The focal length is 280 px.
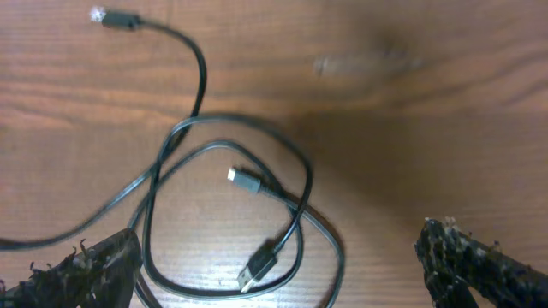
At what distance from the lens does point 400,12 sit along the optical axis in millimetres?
227

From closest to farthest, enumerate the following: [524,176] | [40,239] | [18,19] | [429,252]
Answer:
[429,252] < [524,176] < [40,239] < [18,19]

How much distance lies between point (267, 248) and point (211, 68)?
0.500 feet

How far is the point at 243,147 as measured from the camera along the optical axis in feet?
0.721

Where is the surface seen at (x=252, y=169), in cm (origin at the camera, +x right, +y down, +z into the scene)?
(-1.5, 1.3, 21.6)

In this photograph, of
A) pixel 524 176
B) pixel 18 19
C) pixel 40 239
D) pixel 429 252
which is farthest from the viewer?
pixel 18 19

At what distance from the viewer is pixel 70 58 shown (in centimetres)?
24.8

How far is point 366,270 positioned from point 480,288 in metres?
0.140

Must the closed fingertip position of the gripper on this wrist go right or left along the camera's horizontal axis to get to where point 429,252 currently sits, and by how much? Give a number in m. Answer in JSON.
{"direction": "right", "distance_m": 0.050}

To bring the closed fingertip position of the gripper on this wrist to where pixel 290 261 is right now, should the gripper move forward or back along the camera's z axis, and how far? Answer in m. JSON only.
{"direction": "forward", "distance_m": 0.107}

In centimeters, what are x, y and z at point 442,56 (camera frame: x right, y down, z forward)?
(13.5, -7.6, 21.8)

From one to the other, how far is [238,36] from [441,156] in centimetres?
18.8

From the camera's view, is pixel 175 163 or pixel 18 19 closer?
pixel 175 163

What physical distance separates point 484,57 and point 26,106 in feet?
1.267

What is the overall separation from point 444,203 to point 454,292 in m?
0.140

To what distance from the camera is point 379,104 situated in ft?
0.707

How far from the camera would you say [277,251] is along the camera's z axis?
0.200 m

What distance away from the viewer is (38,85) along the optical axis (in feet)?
0.809

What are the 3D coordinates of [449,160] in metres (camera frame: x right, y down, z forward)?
(0.131, 0.006, 0.204)

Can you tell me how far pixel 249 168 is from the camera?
21.7cm

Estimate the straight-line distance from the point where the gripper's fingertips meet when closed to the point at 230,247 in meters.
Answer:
0.122

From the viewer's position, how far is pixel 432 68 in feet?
0.710

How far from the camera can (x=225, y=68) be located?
0.763 feet

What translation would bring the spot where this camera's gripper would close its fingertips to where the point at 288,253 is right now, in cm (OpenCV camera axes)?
(1.3, 3.9, 10.9)

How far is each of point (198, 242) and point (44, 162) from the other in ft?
0.495

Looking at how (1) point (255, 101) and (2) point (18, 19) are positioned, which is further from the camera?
(2) point (18, 19)
